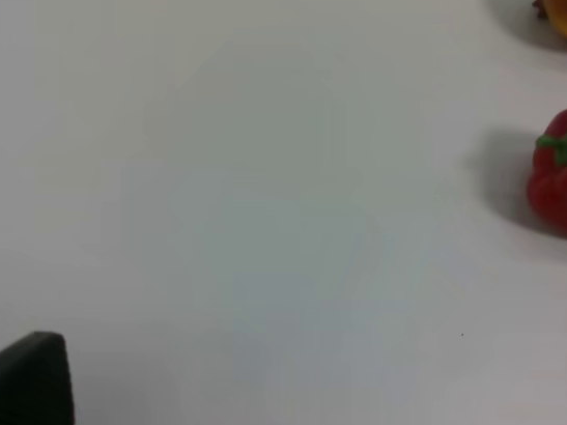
the spot at (x=291, y=129) farther than the spot at (x=79, y=386) by (inches): 3
the spot at (x=6, y=68) farther than the spot at (x=38, y=326) by (inches): 3
the spot at (x=539, y=87) farther than the spot at (x=69, y=218) by (inches): 2
the spot at (x=96, y=196) distance from viewpoint (inches): 14
straight-line distance the spot at (x=539, y=87) to the spot at (x=6, y=68) (inches): 13
